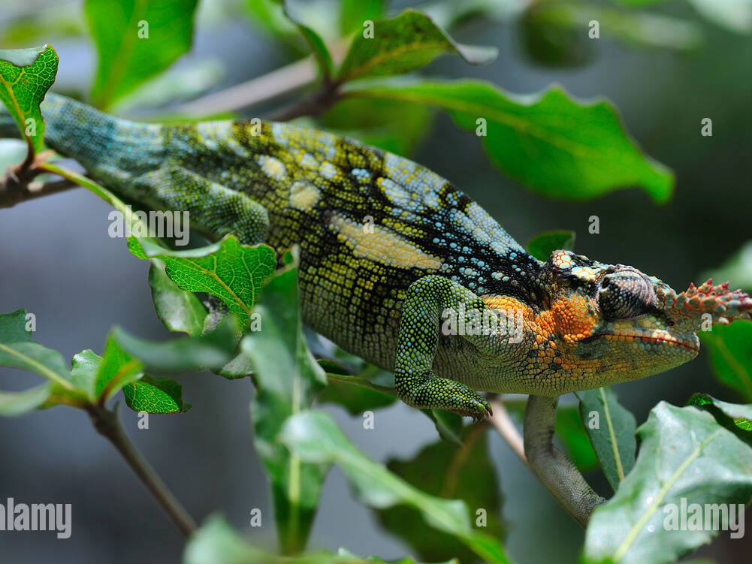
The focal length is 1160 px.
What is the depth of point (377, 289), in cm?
16.6
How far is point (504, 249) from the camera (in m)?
0.17
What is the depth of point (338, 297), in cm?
16.7
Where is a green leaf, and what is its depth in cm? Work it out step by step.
Position in the image: (545, 139)
Endpoints: (357, 88), (671, 182)
Span in pixels = sqrt((671 - 357)^2 + (182 - 88)^2) = 328 px
Actual span ≈ 5.6 cm
Distance = focal length * actual span / span in pixels = 1160 * 5.6 / 328 = 19.8 cm
